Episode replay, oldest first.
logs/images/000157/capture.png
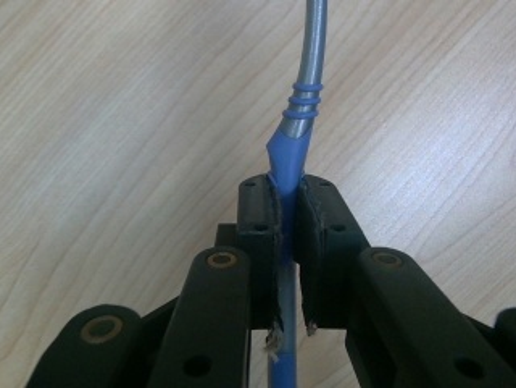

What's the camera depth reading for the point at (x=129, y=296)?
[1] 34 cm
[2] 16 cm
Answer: [2] 16 cm
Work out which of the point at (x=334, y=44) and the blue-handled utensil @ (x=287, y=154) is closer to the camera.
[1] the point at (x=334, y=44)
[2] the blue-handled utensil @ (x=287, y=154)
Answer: [2] the blue-handled utensil @ (x=287, y=154)
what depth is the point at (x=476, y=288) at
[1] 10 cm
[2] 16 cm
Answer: [2] 16 cm
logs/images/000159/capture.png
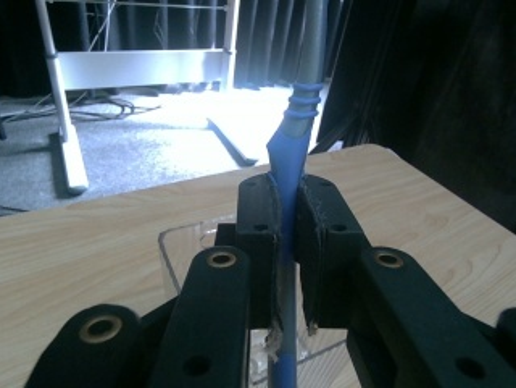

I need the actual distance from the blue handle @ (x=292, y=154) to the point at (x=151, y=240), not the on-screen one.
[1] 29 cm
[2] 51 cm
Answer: [1] 29 cm
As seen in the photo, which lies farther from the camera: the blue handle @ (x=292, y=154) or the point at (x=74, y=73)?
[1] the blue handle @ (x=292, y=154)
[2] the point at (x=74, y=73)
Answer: [2] the point at (x=74, y=73)
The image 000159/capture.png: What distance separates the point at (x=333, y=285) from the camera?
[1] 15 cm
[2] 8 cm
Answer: [2] 8 cm
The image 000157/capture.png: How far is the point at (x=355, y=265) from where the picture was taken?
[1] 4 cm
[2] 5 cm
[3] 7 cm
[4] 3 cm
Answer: [3] 7 cm
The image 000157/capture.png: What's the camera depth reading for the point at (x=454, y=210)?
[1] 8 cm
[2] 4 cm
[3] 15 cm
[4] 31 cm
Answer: [3] 15 cm
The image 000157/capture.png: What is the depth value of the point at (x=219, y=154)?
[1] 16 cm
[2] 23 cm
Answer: [1] 16 cm
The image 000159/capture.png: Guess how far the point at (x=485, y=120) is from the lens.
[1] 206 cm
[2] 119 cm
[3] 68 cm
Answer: [2] 119 cm
